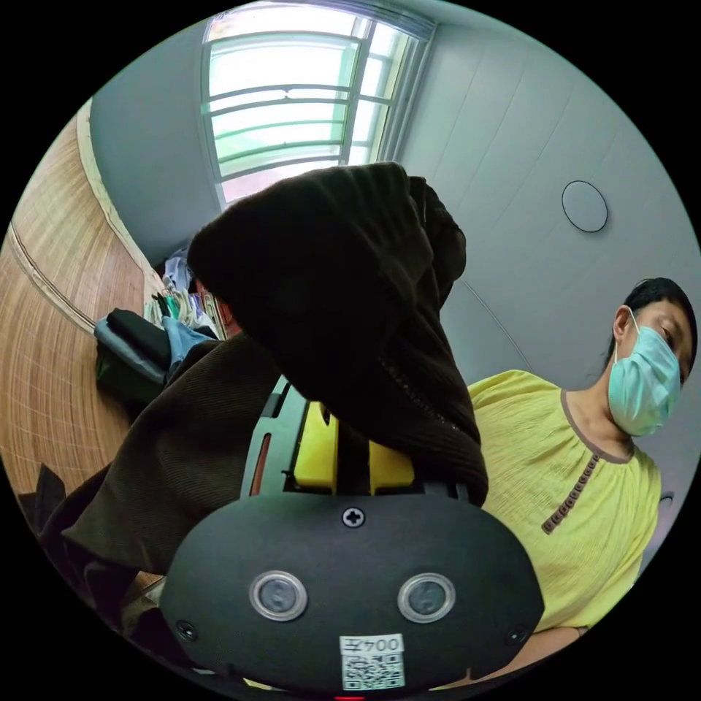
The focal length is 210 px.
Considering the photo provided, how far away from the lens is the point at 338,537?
0.134ft

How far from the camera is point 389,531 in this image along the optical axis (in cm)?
4.2

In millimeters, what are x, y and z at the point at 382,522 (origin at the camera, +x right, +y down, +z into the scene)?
(8, 44, 44)

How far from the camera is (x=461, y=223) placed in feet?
5.001

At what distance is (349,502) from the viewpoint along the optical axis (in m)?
0.049

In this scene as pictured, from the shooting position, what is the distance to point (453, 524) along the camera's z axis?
0.137ft

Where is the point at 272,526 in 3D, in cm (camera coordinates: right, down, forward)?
(-2.2, 4.6, 4.2)

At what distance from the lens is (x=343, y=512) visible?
0.047m

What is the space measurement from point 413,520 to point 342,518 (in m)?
0.020

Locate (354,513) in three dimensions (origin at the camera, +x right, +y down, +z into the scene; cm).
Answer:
(0.1, 4.4, 4.8)

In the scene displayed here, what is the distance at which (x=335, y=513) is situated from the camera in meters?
0.046

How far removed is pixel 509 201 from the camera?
1.035 metres

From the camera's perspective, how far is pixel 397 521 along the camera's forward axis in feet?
0.145
